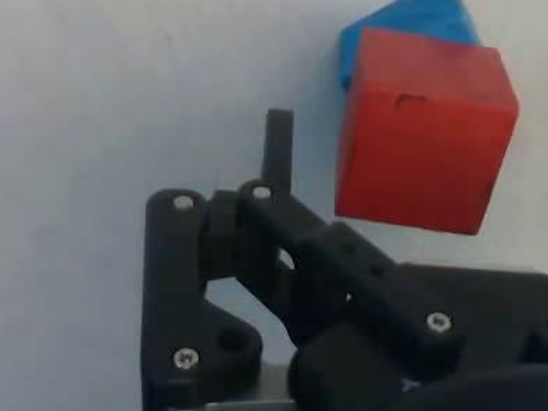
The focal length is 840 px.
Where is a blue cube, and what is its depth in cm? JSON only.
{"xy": [411, 24], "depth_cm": 31.1}
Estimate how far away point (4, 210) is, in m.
0.40
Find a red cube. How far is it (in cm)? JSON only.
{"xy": [421, 128], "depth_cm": 25.1}
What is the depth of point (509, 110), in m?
0.25
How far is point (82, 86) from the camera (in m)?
0.36
